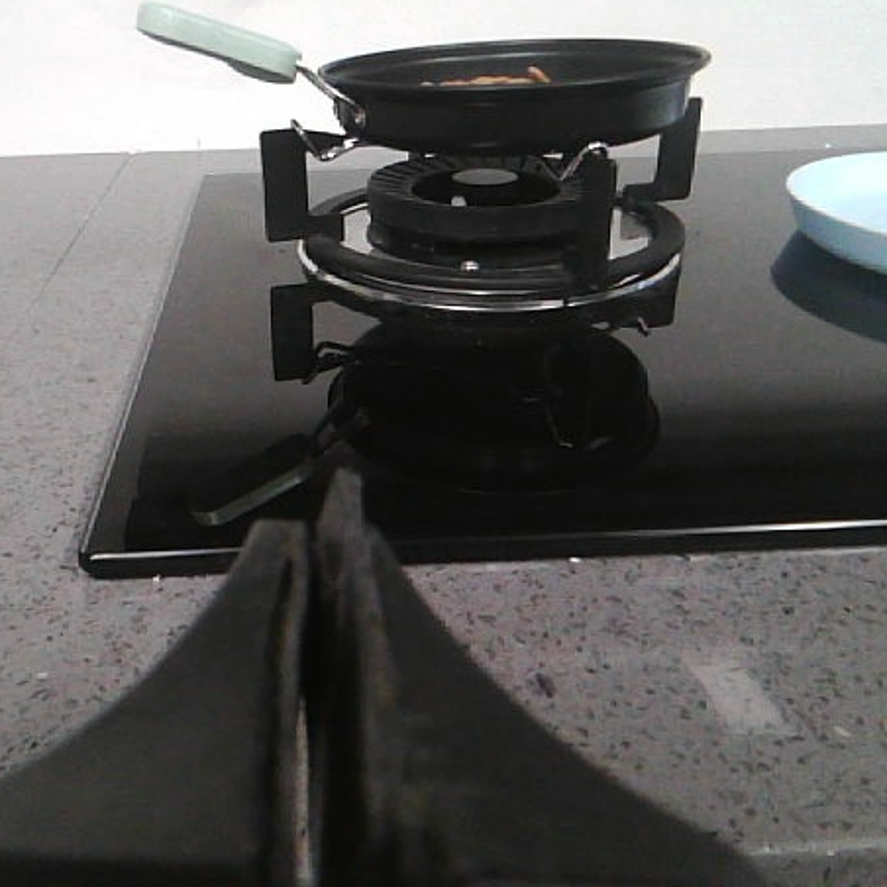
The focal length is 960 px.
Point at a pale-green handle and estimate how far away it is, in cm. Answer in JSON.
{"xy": [216, 36], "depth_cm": 36.2}
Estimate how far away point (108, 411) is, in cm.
33.2
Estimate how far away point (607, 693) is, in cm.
20.5
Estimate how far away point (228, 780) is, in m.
0.06
